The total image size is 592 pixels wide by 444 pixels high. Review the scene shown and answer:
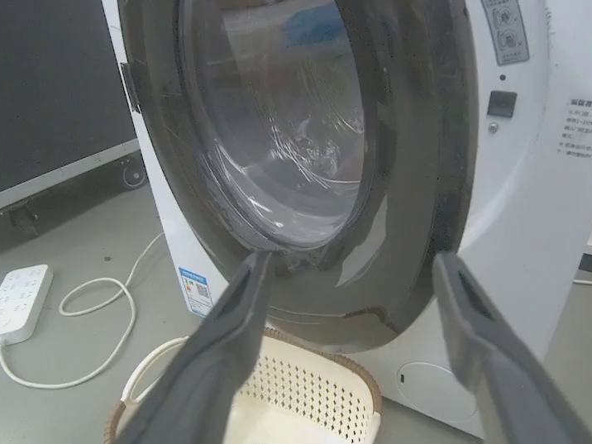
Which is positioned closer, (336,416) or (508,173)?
(508,173)

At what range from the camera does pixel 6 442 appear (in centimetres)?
64.7

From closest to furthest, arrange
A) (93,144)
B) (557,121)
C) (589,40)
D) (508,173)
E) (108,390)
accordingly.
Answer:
(589,40), (557,121), (508,173), (108,390), (93,144)

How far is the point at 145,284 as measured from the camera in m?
0.972

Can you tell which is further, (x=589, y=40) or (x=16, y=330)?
(x=16, y=330)

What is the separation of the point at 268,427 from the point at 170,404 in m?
0.611

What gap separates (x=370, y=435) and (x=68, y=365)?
611 mm

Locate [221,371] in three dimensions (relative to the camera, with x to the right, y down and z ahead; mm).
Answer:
(-14, 29, 78)

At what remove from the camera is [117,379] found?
729 mm

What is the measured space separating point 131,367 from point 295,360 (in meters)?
0.347

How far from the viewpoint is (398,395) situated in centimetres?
58.1

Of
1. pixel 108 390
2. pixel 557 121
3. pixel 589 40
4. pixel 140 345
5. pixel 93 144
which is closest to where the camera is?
pixel 589 40

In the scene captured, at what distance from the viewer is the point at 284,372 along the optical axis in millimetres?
597

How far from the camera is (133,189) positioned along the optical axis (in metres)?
1.464

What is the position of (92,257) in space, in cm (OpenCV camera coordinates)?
(-52.6, 9.4, 110.5)

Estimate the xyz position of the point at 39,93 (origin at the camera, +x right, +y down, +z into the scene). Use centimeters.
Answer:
(-64.1, -32.2, 108.9)

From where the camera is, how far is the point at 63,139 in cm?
117.0

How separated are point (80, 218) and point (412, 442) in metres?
1.155

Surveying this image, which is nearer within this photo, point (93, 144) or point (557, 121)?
point (557, 121)

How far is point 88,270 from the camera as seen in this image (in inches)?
41.30

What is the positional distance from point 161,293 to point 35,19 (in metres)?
0.732

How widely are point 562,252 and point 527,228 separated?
0.039m

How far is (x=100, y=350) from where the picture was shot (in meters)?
0.799
